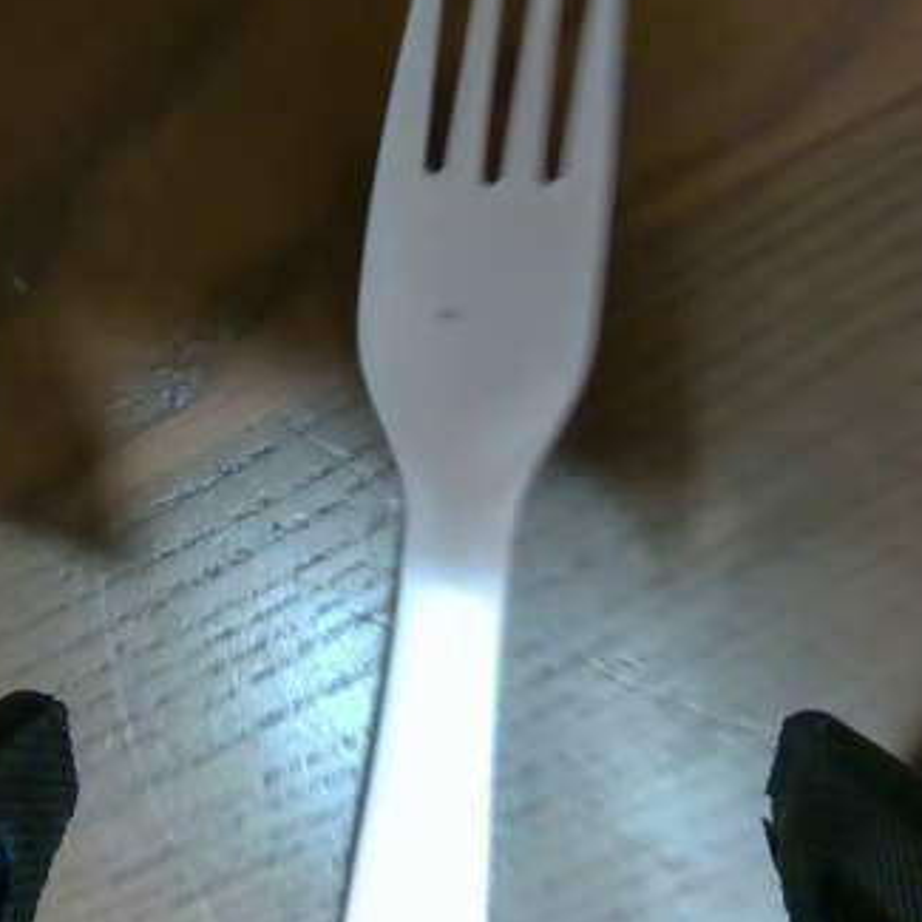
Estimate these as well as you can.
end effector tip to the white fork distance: 2.2 inches
